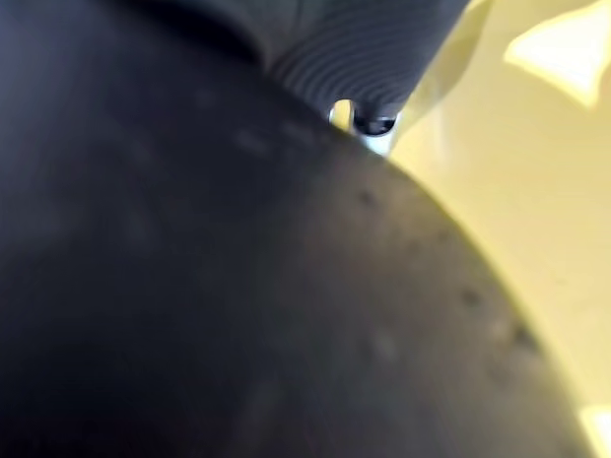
Could you estimate how far the point at (270, 45) is from the camera? 8.2 cm
Could you estimate how far the point at (164, 88) is from the camera? 7.0 cm
Could you estimate how far the point at (28, 434) is from the camera? 3.8 cm
Could you estimate how far the point at (335, 249) is from the camera? 7.3 cm
Could you estimate how far the point at (329, 140) is from the camera? 8.6 cm
Could you estimate how far the point at (181, 246) is from the camera? 5.9 cm
Based on this photo, what's the distance between the point at (164, 88) and the point at (28, 434)? 6.8 cm
What's the z-distance of the point at (248, 113) from the camera? 7.8 cm
